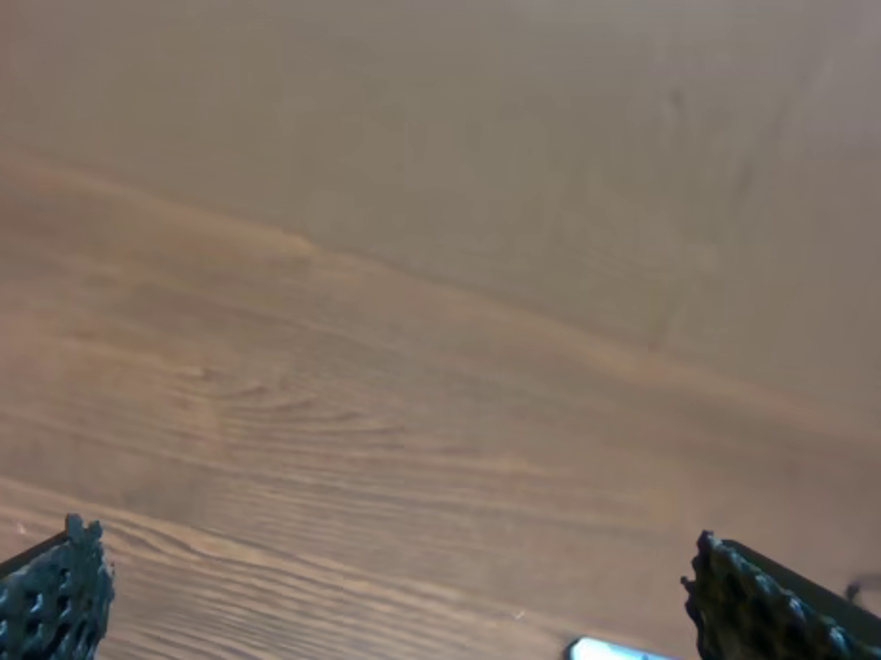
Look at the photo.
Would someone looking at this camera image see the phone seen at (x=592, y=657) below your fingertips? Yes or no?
yes

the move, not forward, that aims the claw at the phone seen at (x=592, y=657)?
8.8 centimeters right, then 18.8 centimeters down

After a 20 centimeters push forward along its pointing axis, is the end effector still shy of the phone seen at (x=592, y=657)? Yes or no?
no

